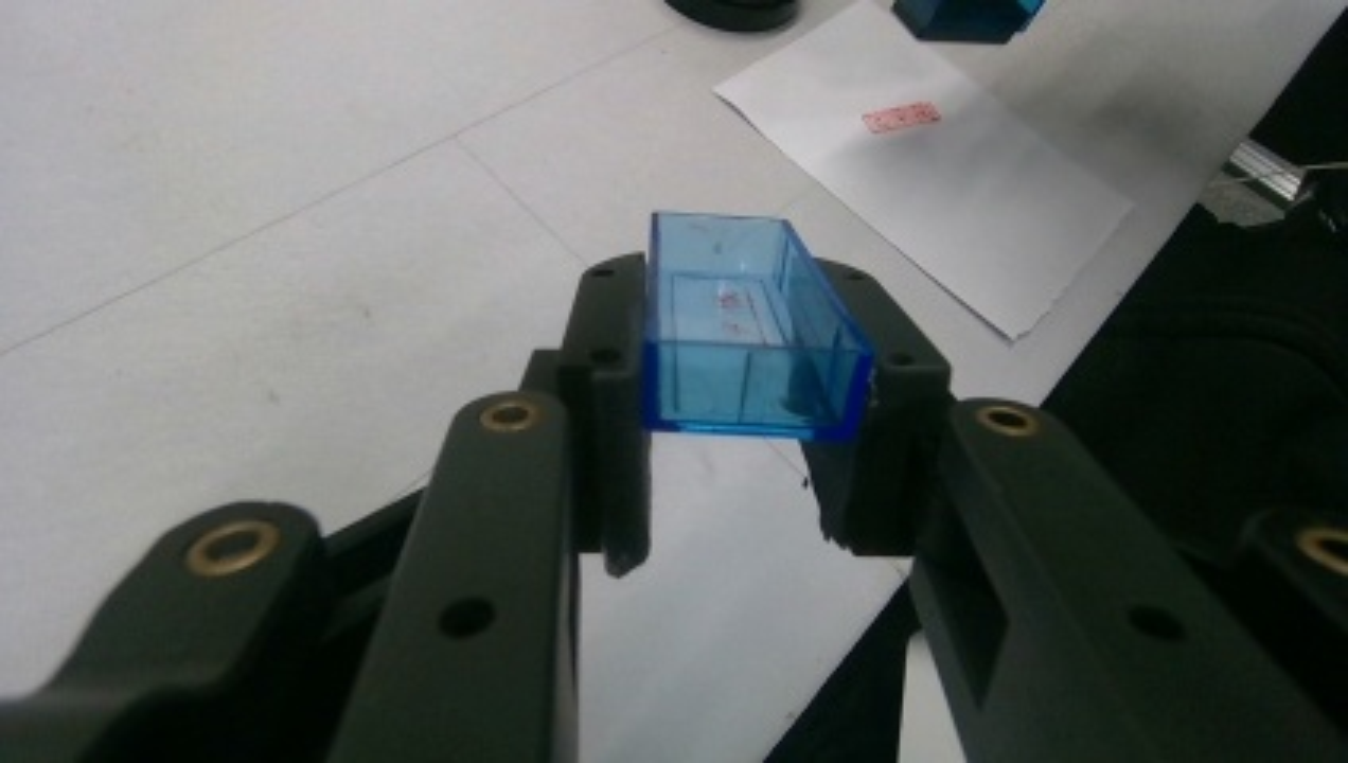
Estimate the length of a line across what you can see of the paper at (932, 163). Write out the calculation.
Physical span ≈ 14.6 cm
Edges: (786, 48), (1073, 274)
Span in pixels = √((1073 - 786)² + (274 - 48)²) = 365 px
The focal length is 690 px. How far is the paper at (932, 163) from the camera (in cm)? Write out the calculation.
Depth = focal length × physical span / span in pixels = 690 × 14.6 / 365 = 27.6 cm
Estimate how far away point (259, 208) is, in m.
0.204
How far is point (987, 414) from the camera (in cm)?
8.1
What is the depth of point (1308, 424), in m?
0.228
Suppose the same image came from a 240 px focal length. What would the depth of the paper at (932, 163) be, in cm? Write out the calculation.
Depth = focal length × physical span / span in pixels = 240 × 14.6 / 365 = 9.6 cm
